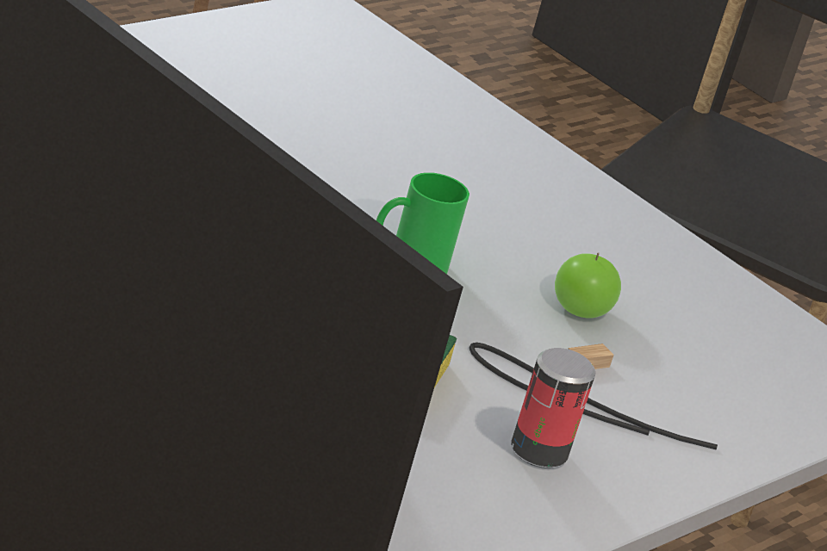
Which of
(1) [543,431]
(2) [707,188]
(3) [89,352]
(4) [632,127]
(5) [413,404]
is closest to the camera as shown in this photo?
(5) [413,404]

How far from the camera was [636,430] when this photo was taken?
2.749 m

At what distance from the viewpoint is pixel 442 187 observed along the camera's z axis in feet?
9.655

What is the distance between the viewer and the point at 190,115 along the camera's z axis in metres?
2.254

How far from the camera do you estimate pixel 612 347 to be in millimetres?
2901

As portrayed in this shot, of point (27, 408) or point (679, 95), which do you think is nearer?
point (27, 408)

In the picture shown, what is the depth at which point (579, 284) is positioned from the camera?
2900 millimetres

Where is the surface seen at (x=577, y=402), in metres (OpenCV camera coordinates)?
(0.178, 0.138, 2.602)

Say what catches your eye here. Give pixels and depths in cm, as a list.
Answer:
- can (552, 407): 260.0 cm

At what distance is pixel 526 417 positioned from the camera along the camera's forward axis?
2.625 meters

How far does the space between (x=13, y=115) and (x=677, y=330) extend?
0.927 m

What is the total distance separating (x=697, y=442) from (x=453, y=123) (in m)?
0.743

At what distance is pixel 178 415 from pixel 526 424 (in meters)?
0.442

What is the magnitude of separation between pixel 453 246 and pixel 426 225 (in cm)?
5.7

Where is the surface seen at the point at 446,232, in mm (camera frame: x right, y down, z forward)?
(40, -53, 2900)

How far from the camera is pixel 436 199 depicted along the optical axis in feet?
9.685

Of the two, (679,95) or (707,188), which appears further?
(679,95)

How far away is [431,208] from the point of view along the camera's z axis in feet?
9.449
